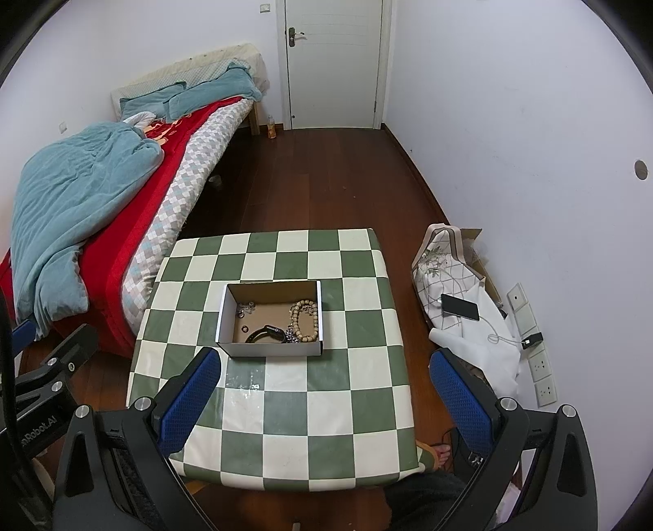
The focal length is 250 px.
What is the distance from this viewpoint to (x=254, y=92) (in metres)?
1.496

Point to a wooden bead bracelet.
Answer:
[304, 320]

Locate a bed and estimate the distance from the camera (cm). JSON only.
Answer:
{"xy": [122, 196], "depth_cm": 62.4}

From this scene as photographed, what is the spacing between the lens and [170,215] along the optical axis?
2.261 feet

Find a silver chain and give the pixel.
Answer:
(290, 335)

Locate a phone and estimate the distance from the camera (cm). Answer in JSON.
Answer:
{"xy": [459, 307], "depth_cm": 76.8}

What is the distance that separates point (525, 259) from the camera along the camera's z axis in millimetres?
659

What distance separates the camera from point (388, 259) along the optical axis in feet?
3.811

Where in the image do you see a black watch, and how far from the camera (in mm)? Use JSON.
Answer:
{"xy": [267, 333], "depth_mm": 468}

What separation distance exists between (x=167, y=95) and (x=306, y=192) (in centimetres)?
162.4

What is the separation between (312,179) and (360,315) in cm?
128.3

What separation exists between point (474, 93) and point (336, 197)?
0.973m

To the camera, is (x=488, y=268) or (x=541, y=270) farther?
(x=488, y=268)

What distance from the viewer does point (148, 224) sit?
626 millimetres

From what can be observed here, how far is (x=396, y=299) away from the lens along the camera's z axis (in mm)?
1030

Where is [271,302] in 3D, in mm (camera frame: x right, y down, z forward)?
(-109, 51, 504)

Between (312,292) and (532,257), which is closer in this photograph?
(312,292)

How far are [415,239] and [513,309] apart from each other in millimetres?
649

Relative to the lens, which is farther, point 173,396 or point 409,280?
point 409,280

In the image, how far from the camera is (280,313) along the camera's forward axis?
49.5cm

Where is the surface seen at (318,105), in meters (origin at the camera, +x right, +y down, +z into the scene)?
(-0.062, -1.567, 1.910)

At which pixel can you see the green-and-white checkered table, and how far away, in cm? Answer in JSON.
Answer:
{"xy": [285, 408], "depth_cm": 38.6}

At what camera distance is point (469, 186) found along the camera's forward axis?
3.166 feet
